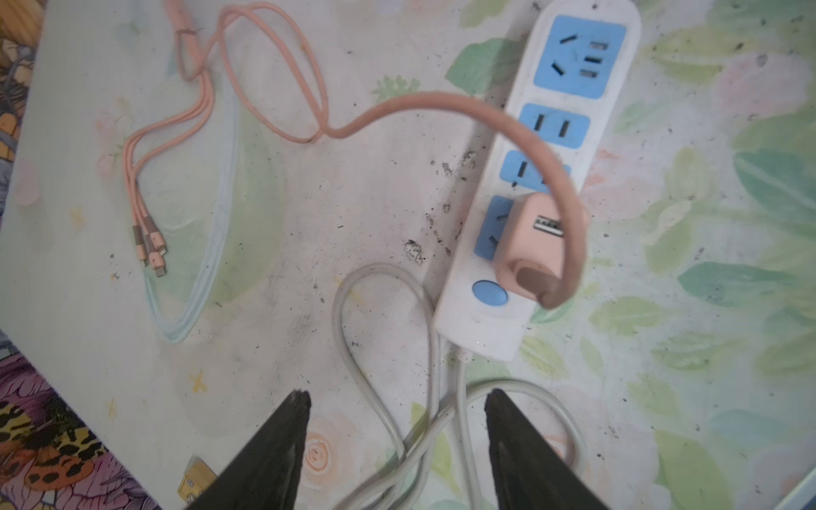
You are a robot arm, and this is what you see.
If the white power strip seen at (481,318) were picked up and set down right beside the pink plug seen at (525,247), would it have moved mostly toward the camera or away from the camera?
toward the camera
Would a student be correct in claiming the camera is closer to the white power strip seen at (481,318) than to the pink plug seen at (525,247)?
no
